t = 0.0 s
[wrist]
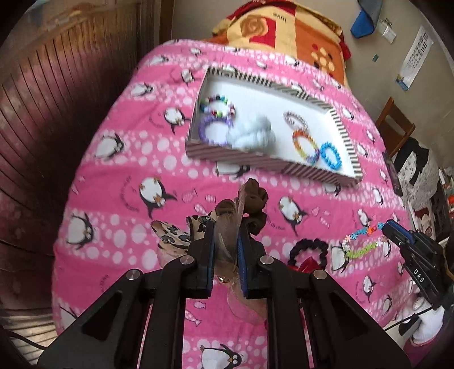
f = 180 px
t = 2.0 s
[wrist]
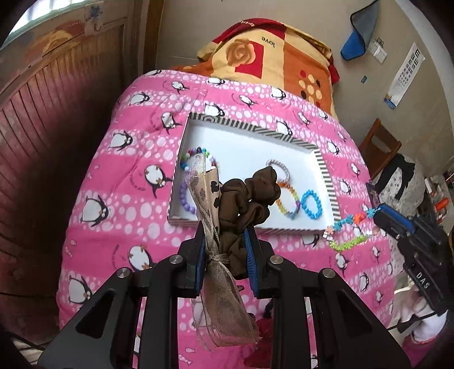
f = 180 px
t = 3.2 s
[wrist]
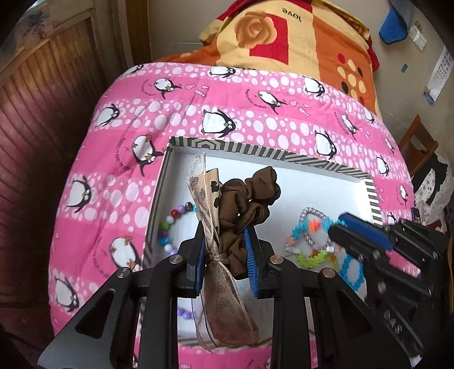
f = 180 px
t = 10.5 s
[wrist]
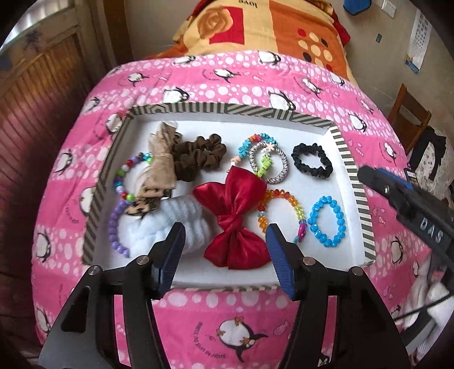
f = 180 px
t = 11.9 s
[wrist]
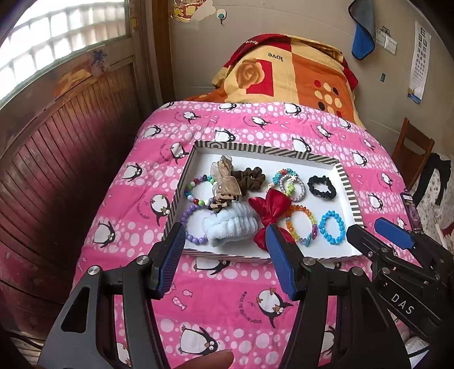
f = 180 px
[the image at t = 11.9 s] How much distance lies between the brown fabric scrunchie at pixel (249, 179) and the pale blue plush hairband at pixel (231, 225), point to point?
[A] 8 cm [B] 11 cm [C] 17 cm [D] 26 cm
B
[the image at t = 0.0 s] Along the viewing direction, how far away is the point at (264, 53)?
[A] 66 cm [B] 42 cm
B
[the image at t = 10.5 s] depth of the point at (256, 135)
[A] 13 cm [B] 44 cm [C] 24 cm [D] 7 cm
C
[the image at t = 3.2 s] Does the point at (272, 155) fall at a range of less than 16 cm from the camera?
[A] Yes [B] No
B
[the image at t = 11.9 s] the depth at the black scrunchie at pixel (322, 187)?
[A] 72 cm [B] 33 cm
B
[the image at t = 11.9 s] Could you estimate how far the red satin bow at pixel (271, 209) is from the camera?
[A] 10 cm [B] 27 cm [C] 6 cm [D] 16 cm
B
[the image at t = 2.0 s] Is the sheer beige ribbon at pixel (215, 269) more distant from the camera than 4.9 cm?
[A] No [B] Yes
B
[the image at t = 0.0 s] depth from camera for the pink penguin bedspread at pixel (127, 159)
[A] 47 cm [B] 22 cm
B
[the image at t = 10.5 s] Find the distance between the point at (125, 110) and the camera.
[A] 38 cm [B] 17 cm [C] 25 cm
C
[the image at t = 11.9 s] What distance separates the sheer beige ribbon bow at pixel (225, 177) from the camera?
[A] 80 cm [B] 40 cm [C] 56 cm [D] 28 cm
D
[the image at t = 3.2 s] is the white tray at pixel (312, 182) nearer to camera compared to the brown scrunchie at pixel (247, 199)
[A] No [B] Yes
A
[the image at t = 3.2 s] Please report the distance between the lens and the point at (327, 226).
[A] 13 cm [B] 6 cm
A
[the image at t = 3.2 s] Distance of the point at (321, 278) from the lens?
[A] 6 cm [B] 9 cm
A
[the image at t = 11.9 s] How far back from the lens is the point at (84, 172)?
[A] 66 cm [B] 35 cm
B
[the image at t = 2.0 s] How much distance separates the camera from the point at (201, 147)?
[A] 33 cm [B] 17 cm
A
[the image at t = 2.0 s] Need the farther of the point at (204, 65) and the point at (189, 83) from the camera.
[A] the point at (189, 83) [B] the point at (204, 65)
B
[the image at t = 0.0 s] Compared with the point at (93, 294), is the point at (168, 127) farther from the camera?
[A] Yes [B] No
A
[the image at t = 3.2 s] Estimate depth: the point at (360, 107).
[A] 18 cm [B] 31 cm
B
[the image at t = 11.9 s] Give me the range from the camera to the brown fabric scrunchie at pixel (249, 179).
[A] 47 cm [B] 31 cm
B
